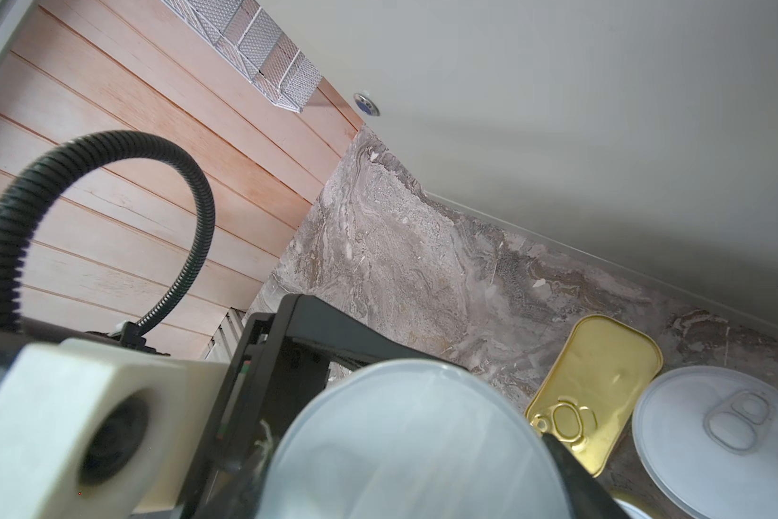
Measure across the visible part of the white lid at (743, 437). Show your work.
Physical span ~ 7.4 cm
Endpoints: (695, 517), (774, 388)
Span in the image = sqrt((774 - 695)**2 + (517 - 388)**2) = 151 px
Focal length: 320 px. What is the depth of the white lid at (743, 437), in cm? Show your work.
Distance = focal length * physical span / span in the image = 320 * 7.4 / 151 = 15.7 cm
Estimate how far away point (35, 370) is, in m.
0.064
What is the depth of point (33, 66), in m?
0.417
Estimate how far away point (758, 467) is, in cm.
15.6
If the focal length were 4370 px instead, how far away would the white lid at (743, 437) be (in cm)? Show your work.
Distance = focal length * physical span / span in the image = 4370 * 7.4 / 151 = 214.2 cm
